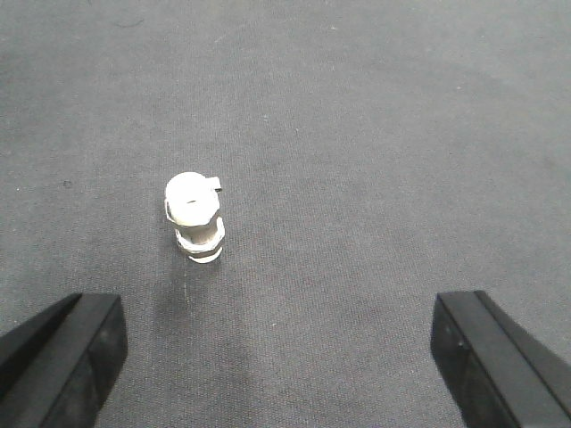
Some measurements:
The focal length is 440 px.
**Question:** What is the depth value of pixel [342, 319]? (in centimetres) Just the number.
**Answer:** 36.2

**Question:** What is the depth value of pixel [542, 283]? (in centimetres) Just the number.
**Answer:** 38.8

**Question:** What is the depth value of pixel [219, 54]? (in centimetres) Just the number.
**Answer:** 53.0

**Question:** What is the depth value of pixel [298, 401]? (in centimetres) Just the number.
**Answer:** 32.6

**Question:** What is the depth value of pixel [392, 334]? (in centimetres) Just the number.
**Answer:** 35.7

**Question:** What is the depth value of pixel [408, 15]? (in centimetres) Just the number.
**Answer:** 59.2

